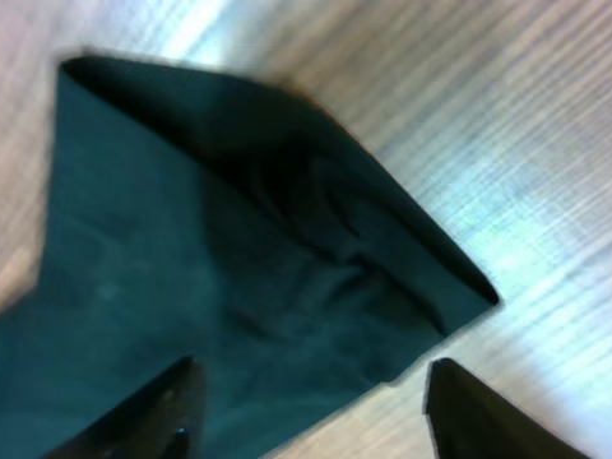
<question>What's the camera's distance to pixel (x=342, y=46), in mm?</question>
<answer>132</answer>
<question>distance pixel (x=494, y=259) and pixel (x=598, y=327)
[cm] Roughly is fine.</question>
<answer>7</answer>
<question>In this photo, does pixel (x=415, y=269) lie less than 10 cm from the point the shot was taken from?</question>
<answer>no</answer>
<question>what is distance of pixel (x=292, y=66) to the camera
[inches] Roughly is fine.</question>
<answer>5</answer>
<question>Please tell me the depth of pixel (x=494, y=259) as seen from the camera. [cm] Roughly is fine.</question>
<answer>17</answer>
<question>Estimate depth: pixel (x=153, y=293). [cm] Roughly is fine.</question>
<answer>18</answer>
